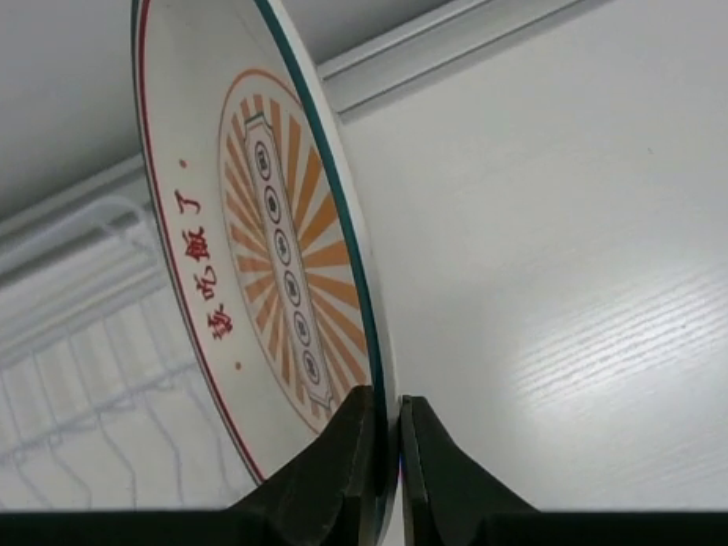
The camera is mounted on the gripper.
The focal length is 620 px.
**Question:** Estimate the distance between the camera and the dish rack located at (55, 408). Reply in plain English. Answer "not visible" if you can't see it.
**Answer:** It's roughly 45.5 cm from the lens.

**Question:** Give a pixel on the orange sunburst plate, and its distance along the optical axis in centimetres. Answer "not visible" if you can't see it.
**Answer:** (275, 217), 19.8 cm

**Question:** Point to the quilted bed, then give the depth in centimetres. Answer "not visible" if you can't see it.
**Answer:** not visible

